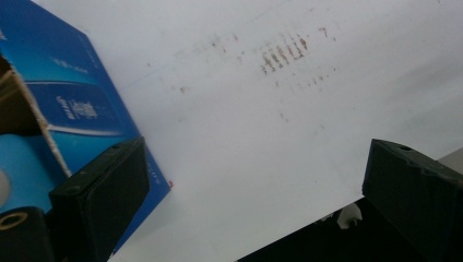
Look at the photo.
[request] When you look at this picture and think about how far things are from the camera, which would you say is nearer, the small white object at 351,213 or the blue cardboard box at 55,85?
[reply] the blue cardboard box
